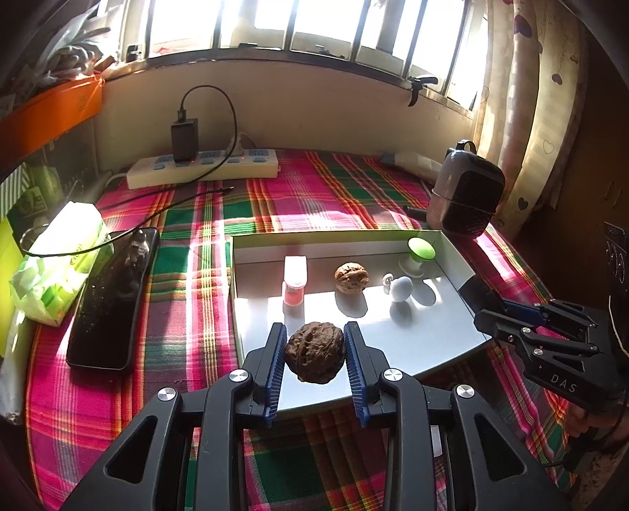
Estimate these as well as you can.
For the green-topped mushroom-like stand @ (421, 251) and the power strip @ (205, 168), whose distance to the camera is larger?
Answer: the power strip
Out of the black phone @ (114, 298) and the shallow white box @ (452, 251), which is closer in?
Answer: It looks like the black phone is nearer.
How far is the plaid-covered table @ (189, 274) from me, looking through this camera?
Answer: I'd say 204 millimeters.
